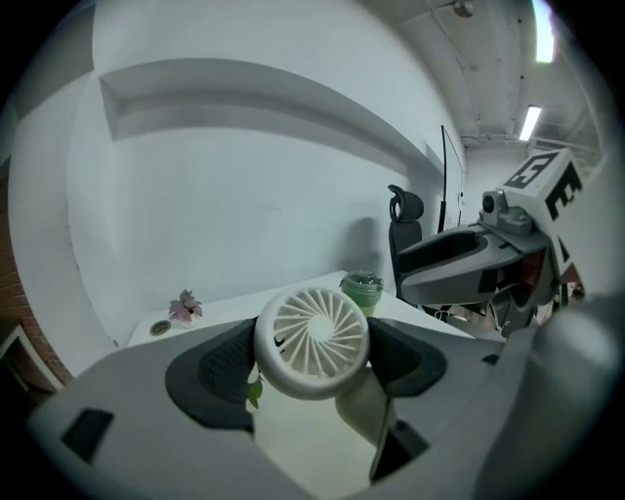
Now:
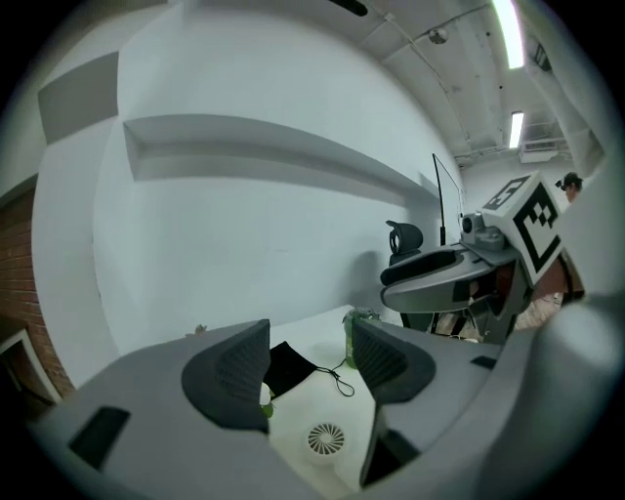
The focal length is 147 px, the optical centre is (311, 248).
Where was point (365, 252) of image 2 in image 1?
[364, 217]
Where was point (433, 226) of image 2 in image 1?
[433, 200]
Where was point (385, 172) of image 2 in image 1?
[390, 135]
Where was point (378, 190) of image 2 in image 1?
[381, 154]
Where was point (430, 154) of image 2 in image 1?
[439, 126]
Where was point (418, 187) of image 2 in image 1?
[423, 157]
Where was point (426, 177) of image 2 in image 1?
[431, 149]
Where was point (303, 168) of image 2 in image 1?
[300, 120]
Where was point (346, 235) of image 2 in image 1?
[344, 198]
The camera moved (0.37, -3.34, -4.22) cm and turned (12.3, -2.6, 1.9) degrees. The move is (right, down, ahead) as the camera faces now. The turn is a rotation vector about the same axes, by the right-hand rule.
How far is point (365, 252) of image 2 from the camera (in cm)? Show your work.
Match in image 1: (364, 217)
Lens distortion: small
Corrected for the turn = (364, 217) rotated by (-12.3, 2.6, -1.9) degrees = (370, 247)
Shift in x = 370 - 365 = 5 px, too small to triangulate
Depth: about 84.0 cm
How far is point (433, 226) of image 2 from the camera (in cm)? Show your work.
Match in image 1: (433, 200)
Lens distortion: too large to triangulate
Depth: about 145.8 cm
